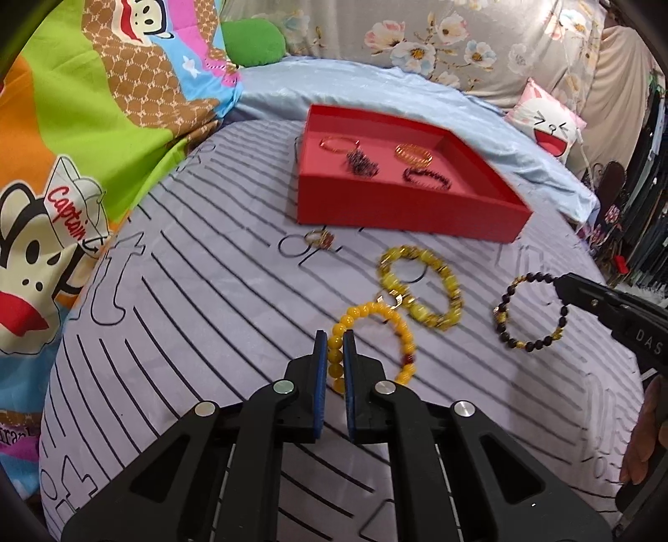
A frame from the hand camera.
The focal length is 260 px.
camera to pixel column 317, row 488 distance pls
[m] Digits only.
0.096
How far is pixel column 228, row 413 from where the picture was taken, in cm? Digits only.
6.8
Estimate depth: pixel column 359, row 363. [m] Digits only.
0.091
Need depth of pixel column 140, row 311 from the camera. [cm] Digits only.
14.0
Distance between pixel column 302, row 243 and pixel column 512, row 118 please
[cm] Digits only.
128.9
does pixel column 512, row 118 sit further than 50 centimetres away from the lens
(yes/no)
yes
